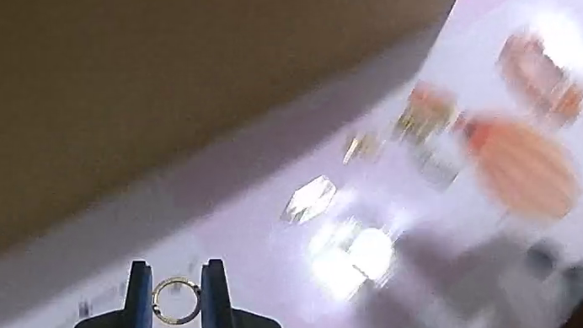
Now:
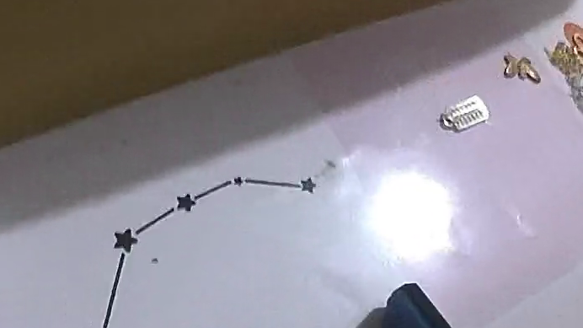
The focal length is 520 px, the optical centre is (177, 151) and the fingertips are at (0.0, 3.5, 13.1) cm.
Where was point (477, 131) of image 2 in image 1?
[324, 211]
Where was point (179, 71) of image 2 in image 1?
[71, 208]
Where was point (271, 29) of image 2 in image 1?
[139, 164]
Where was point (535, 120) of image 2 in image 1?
[384, 187]
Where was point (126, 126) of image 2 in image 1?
[36, 256]
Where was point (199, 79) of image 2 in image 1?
[89, 210]
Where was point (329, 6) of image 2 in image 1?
[184, 135]
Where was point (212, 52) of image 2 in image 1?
[94, 190]
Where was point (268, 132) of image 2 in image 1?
[146, 245]
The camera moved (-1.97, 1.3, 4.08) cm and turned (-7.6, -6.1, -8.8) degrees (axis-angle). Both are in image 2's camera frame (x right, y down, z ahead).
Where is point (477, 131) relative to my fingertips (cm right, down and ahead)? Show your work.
Same point in image 1: (324, 211)
Lens distortion: too large to triangulate
Estimated depth: about 13.9 cm
Right of the camera: about 9.1 cm
Down from the camera: about -0.6 cm
From the fingertips = (right, down, depth) - fingertips = (9.1, -0.6, 13.9) - (0.0, 3.5, 13.1) = (9.1, -4.1, 0.8) cm
Is that point where the fingertips would close? no
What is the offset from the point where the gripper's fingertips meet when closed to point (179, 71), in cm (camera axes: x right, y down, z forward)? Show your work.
Same point in image 1: (71, 208)
Lens distortion: small
Corrected for the turn = (71, 208) rotated by (7.6, 6.1, 8.8) degrees = (126, 126)
Shift in y = 126 - 71 = 55 px
Pixels from centre = 126 - 151 = -25 px
Depth = (focal length * move down - pixels from centre * move ahead) / shift = (520 * 1.3 - (-25) * 4.08) / 55 = (676 - (-102)) / 55 = 778 / 55 = 14.1 cm
Right of the camera = (x - centre x) * depth / focal length = (179 - 177) * 14.1 / 520 = 0.1 cm
Down from the camera = (y - centre y) * depth / focal length = (71 - 151) * 14.1 / 520 = -2.2 cm
From the fingertips = (right, down, depth) - fingertips = (0.1, -2.2, 14.1) - (0.0, 3.5, 13.1) = (0.1, -5.7, 1.0) cm
Is that point where the fingertips would close? no
